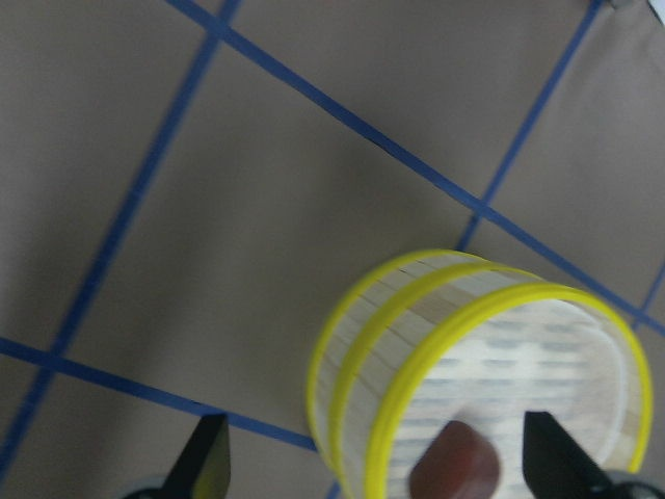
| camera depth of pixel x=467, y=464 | 30 centimetres |
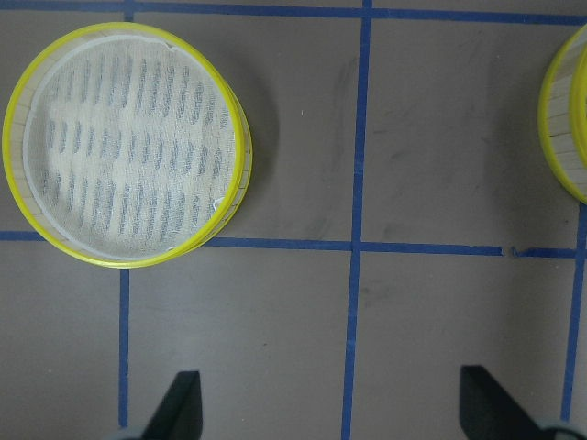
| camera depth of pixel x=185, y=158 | 41 centimetres |
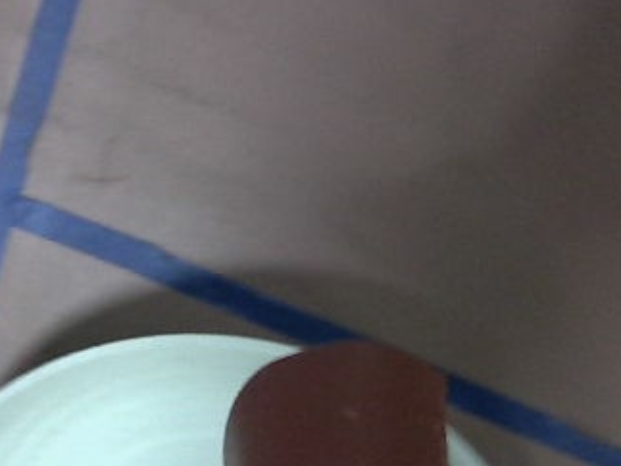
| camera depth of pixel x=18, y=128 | 24 centimetres |
